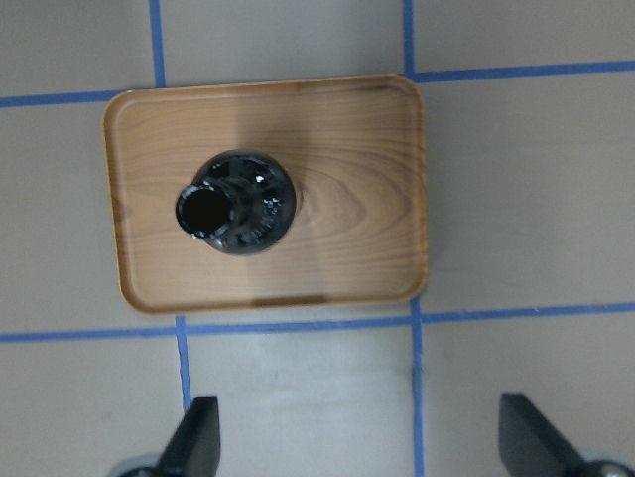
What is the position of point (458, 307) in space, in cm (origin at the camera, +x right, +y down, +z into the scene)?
(14.2, 7.2, 47.5)

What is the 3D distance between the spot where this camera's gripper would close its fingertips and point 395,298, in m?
0.312

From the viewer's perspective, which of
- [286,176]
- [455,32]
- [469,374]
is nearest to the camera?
[286,176]

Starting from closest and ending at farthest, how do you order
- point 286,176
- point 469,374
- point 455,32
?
1. point 286,176
2. point 455,32
3. point 469,374

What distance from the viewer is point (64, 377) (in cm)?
48.7

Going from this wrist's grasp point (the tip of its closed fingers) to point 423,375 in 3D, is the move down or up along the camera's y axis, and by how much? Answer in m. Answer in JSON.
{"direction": "down", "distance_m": 0.086}

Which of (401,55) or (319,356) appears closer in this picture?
(401,55)

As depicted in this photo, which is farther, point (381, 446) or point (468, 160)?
point (381, 446)

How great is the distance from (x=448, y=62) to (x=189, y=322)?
36.9cm

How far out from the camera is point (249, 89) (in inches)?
17.58

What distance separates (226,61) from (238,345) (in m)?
0.286

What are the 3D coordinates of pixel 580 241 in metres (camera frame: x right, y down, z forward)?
(0.264, 0.004, 0.466)

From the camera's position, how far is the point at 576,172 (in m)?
0.458

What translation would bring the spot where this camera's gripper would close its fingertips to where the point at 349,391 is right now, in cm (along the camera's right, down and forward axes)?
(1.8, 10.3, 32.5)

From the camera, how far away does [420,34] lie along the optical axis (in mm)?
443

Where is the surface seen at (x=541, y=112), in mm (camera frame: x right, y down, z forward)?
(216, -123, 451)

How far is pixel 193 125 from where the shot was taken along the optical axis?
1.484 feet

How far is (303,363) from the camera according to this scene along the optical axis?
0.482m

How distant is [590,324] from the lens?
0.477m

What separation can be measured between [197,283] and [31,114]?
0.235 metres

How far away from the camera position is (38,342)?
0.482m

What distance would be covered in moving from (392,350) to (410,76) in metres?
0.277

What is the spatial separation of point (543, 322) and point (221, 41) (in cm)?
43.1

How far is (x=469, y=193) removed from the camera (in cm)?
46.1

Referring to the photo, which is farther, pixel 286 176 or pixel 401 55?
pixel 401 55

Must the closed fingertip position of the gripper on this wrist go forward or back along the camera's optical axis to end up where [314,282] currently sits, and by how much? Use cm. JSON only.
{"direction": "forward", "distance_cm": 30.8}

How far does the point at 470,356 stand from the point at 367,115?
0.269 meters
